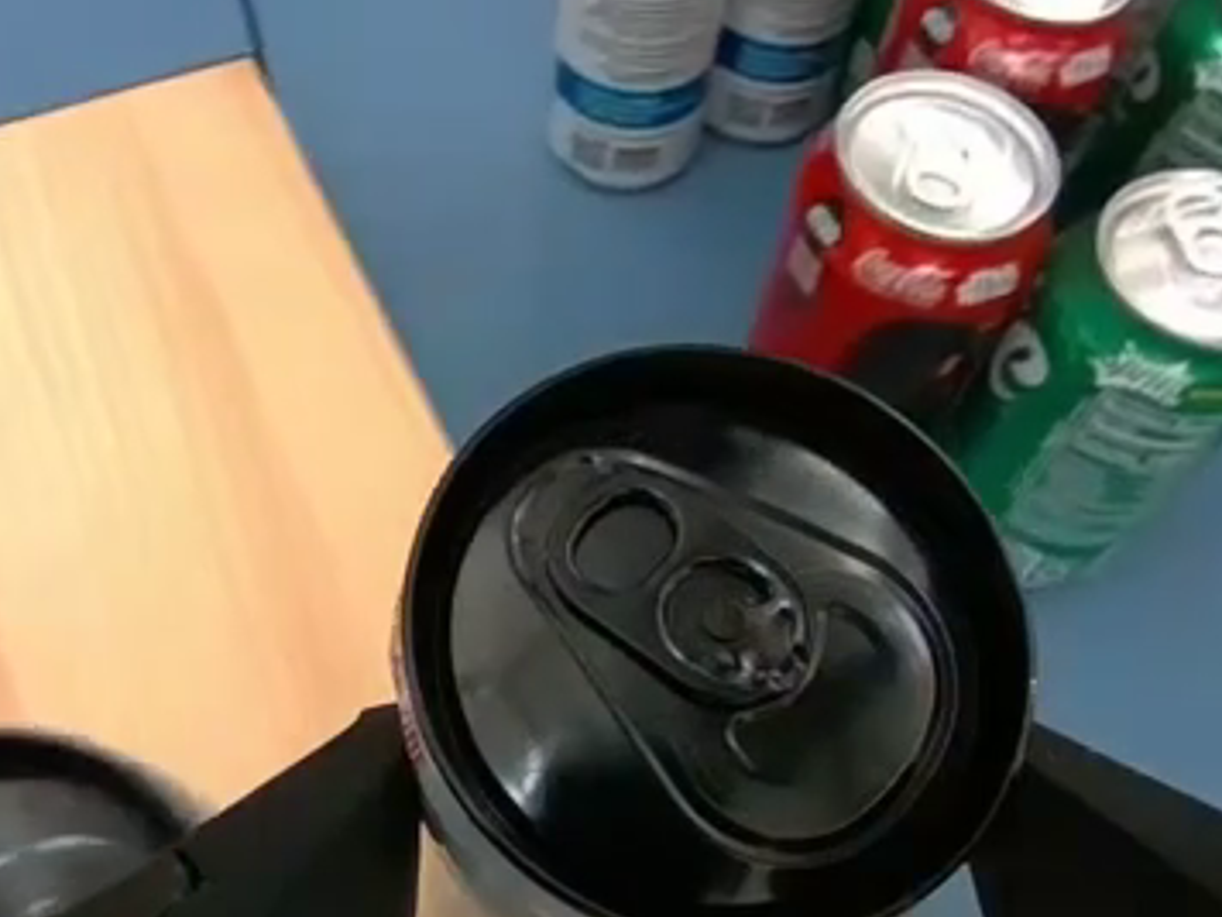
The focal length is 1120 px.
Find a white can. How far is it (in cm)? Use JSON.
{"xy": [770, 25], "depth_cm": 37.2}
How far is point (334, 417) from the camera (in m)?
0.313
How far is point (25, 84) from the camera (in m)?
0.412
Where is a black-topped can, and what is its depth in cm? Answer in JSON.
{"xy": [715, 654], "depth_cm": 9.8}
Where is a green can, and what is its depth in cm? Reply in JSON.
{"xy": [1144, 362], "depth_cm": 25.5}
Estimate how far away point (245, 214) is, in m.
0.340
